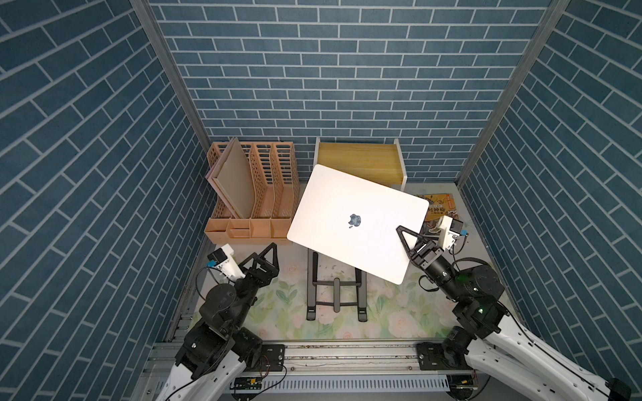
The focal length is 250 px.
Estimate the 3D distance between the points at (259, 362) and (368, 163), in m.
0.704
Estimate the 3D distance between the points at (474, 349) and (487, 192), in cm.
67.3
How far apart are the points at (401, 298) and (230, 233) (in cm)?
69.6
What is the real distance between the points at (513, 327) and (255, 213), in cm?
90.9
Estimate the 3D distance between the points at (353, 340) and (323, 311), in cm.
13.5
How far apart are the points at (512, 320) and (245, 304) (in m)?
0.570
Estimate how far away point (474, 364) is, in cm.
62.5
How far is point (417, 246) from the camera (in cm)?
56.6
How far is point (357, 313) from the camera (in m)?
0.835
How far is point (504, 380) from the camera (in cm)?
56.9
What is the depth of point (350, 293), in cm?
88.3
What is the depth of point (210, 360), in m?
0.474
